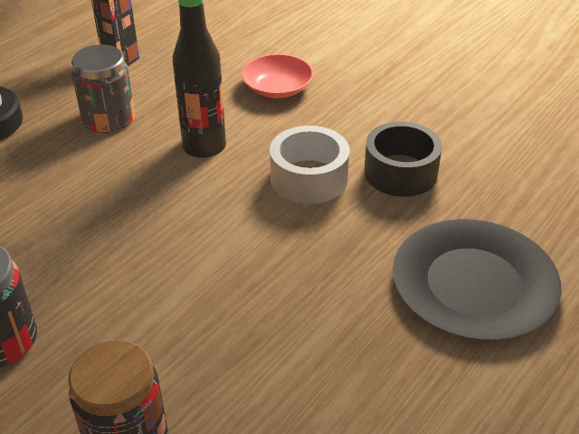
A straight line from the plate at <477, 278> to the bowl at <277, 75> would be 48 cm long.
A straight line from the spot at pixel <271, 75> to the jar at <116, 391> would be 70 cm long.
A straight line from the spot at pixel <124, 2> to the spot at pixel <365, 45> would be 38 cm long.
